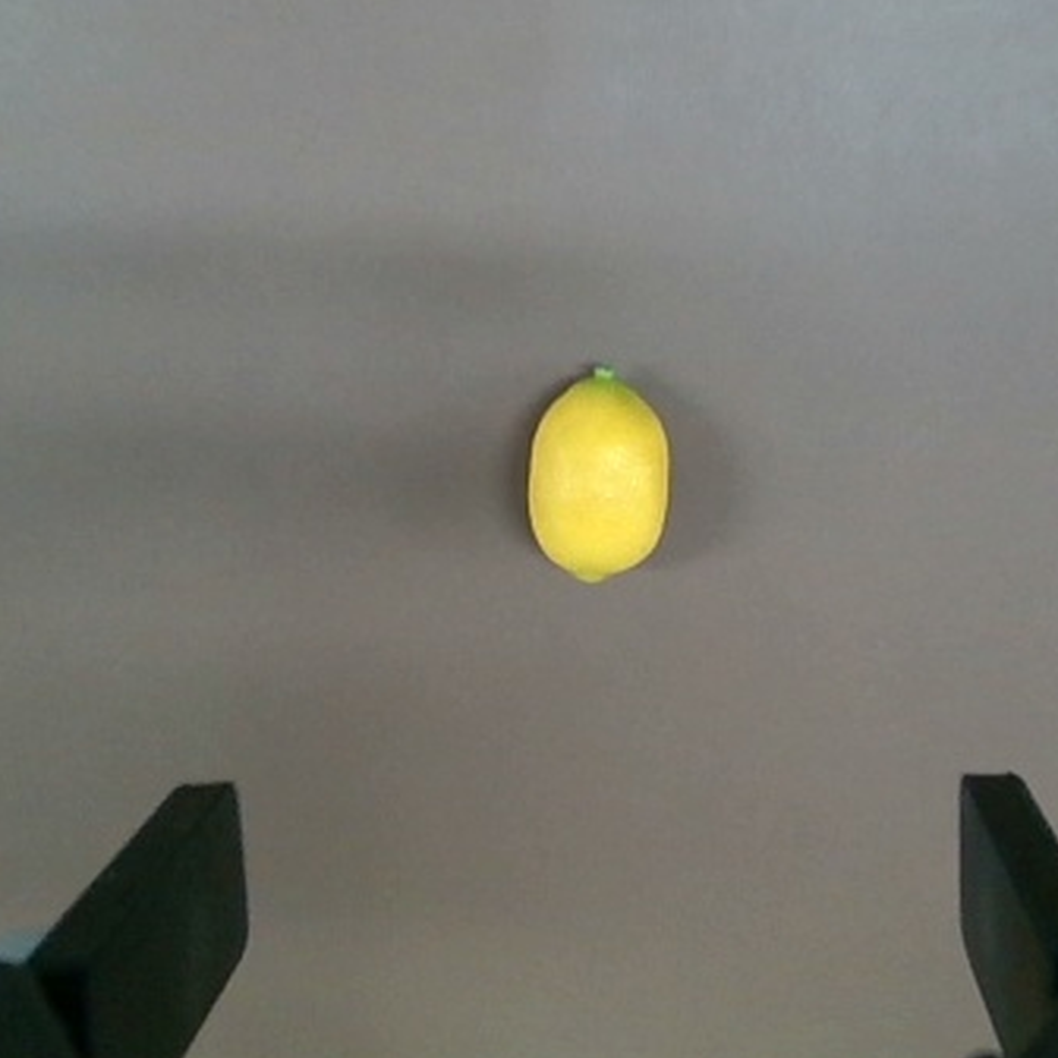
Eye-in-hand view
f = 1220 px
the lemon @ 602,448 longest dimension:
92 mm
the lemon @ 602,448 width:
58 mm
